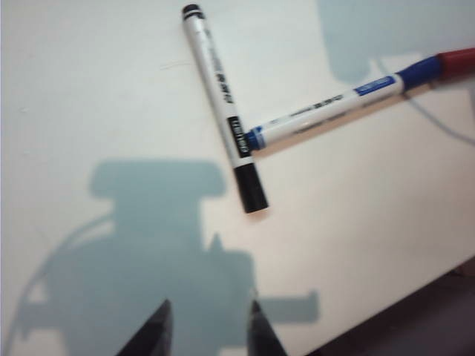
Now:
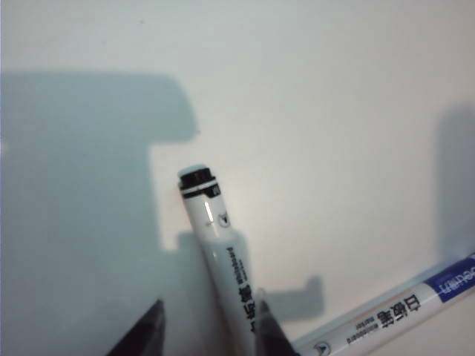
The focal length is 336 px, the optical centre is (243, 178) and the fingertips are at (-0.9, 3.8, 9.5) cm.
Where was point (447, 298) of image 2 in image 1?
[363, 93]
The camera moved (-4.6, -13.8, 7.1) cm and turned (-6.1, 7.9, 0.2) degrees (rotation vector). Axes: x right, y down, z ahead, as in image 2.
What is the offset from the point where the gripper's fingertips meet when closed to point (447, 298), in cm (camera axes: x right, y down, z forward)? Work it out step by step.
In image 1: (363, 93)
Lens distortion: small
With the camera's turn undone = (363, 93) rotated by (6.1, -7.9, -0.2) degrees = (316, 58)
Disparity in y = 58 - 298 = -240 px
Pixels from centre = 58 - 178 = -120 px
Depth = (focal length * move down - pixels from centre * move ahead) / disparity = (336 * (-13.8) - (-120) * 7.1) / (-240) = (-4636.8 - (-852)) / (-240) = -3784.8 / (-240) = 15.8 cm
Right of the camera = (x - centre x) * depth / focal length = (447 - 243) * 15.8 / 336 = 9.6 cm
Down from the camera = (y - centre y) * depth / focal length = (298 - 178) * 15.8 / 336 = 5.6 cm
Offset = (right, down, depth) - fingertips = (9.6, 5.6, 15.8) - (-0.9, 3.8, 9.5) = (10.5, 1.8, 6.3) cm
Is that point where the fingertips would close? no
